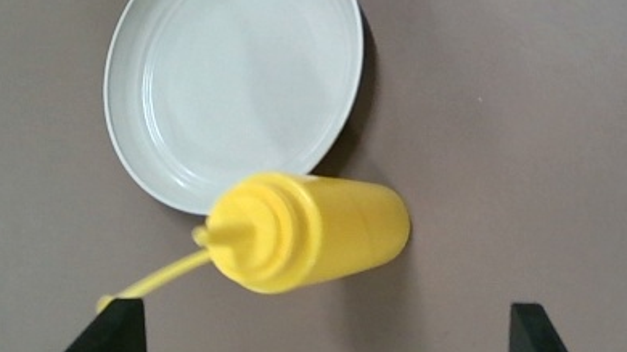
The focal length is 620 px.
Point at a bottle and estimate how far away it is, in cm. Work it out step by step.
Location: (312, 232)
Edges: (247, 179), (257, 292)
Apparent span = √((257 − 247)² + (292 − 179)²) = 113 px
Actual span ≈ 4.4 cm
Distance = focal length × actual span / apparent span = 620 × 4.4 / 113 = 24.1 cm
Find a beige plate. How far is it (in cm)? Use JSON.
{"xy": [240, 63], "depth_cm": 42.1}
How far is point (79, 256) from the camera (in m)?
0.440
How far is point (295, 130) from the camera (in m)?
0.389
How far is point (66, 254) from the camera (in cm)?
44.4
